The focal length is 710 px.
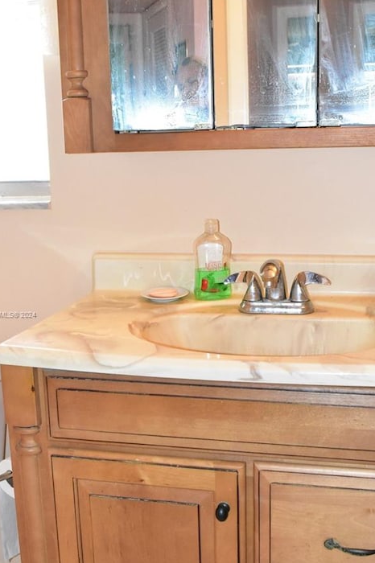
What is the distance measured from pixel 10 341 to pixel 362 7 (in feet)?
2.84

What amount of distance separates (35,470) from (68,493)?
0.23ft

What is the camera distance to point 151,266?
1537mm

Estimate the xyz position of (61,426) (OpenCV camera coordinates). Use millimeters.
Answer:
(-211, 243, 1170)

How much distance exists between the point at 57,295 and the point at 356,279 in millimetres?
685

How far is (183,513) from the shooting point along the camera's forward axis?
113 cm

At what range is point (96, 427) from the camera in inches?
45.3

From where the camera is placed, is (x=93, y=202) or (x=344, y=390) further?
(x=93, y=202)

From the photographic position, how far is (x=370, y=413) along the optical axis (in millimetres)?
1027

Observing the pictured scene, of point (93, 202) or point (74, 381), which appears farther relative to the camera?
point (93, 202)

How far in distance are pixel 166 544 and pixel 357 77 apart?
35.5 inches

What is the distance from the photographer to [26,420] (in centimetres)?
118

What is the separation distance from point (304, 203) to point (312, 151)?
0.34 feet

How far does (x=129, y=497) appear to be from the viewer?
1151 mm

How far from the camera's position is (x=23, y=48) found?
5.48 ft

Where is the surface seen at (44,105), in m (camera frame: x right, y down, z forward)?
(-0.34, -0.41, 1.68)

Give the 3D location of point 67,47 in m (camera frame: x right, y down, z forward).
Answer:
(-0.24, -0.46, 1.40)

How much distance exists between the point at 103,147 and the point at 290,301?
1.60ft

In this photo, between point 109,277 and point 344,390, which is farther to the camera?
point 109,277

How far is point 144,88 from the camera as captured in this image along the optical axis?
1.42 metres

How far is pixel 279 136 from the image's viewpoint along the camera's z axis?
4.43 feet
